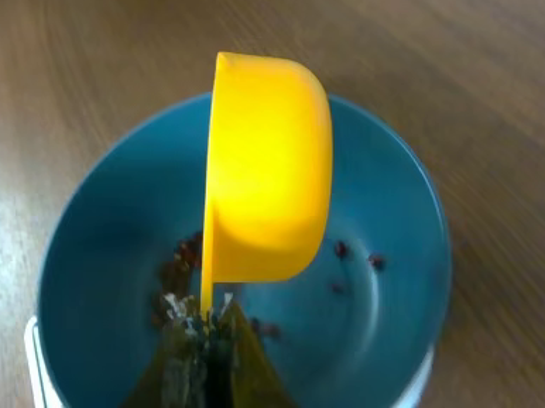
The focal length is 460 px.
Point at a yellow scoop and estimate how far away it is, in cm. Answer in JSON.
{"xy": [270, 119], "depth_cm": 10.6}
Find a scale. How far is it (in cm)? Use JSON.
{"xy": [424, 372], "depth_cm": 13.8}
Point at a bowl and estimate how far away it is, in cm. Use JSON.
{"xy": [357, 309], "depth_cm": 21.5}
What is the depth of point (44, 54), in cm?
50.8
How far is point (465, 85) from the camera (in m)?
0.321
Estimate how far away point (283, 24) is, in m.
0.418
